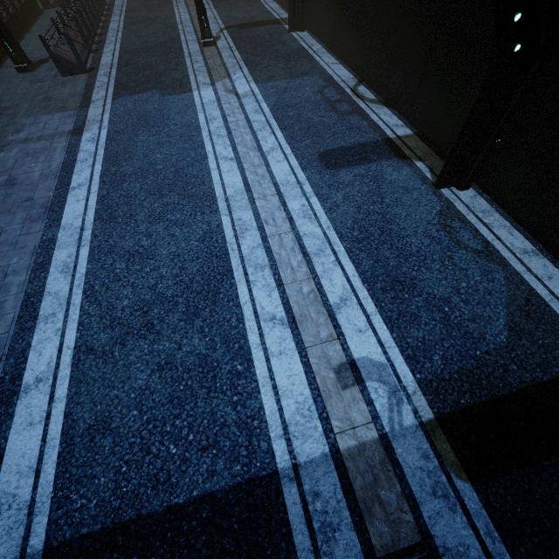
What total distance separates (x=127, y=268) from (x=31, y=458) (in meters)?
3.16

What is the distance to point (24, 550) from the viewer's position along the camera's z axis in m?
3.22

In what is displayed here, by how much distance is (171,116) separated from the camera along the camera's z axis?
8945mm

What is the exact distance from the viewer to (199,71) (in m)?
11.0

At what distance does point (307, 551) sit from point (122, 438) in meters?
2.69

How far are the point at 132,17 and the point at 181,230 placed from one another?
57.7ft

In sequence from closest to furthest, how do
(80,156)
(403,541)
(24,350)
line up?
(403,541)
(24,350)
(80,156)

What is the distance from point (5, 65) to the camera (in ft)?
39.5

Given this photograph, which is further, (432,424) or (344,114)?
(344,114)

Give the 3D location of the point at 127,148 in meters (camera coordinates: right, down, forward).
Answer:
(-4.33, -3.76, 7.99)

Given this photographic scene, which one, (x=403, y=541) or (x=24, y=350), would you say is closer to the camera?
(x=403, y=541)

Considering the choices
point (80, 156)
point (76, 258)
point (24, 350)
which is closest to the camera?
point (24, 350)

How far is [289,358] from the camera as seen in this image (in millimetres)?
4383

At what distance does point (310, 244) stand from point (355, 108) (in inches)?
231

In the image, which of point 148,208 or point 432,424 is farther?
point 148,208

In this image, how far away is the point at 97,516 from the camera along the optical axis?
337 cm

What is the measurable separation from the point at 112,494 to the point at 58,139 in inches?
379

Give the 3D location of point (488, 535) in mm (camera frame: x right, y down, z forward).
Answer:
(2355, 2886, 3146)

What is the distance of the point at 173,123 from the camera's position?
8.69 meters

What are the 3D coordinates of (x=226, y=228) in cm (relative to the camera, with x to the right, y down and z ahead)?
(-114, -110, 603)

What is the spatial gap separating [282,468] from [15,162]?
10.3 meters

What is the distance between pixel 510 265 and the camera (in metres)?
5.22

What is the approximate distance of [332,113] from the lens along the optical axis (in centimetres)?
870
